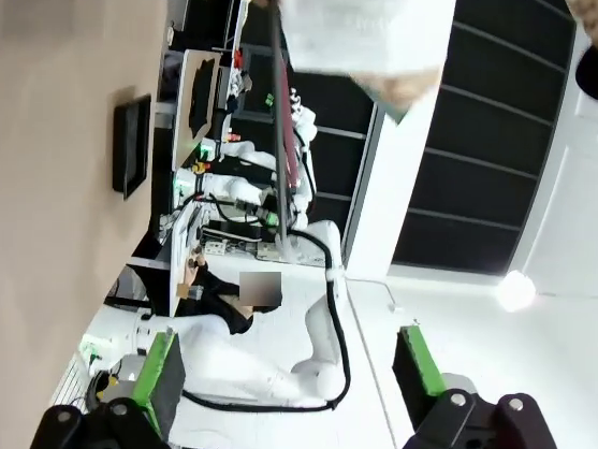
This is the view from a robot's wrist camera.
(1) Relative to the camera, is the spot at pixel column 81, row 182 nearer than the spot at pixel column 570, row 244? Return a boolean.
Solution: true
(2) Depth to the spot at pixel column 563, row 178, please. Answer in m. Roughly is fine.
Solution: ~4.5 metres
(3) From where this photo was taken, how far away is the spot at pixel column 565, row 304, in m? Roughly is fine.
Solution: ~4.3 metres
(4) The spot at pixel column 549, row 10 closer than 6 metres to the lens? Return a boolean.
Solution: true
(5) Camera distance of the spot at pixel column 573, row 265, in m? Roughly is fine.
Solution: ~4.2 metres
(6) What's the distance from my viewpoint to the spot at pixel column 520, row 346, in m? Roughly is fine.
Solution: ~4.3 metres
